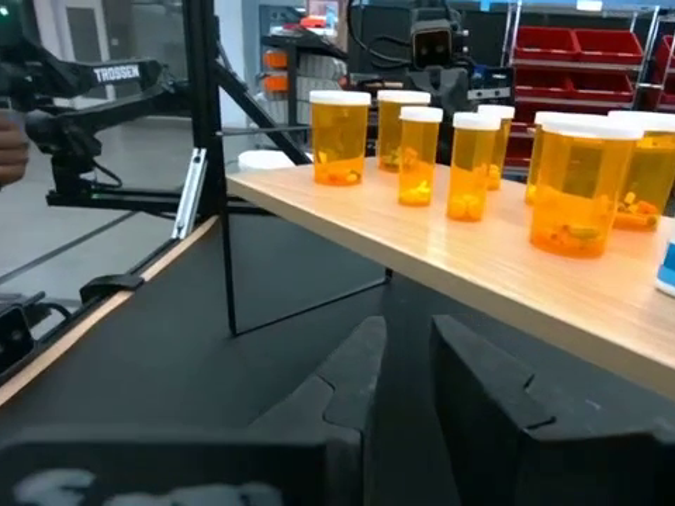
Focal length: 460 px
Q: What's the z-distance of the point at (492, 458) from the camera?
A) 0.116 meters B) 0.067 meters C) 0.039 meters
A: B
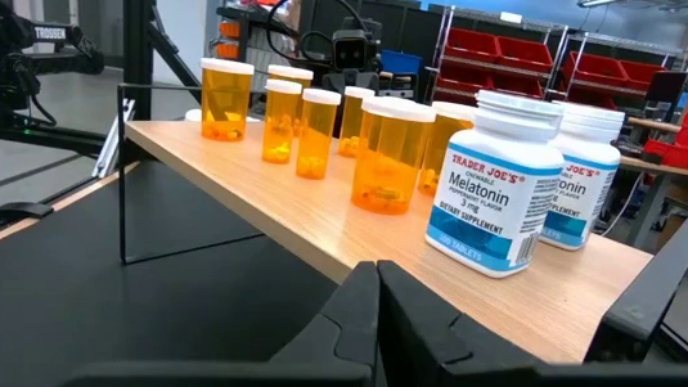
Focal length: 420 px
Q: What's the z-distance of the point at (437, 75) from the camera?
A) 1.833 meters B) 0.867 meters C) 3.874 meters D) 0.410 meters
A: C
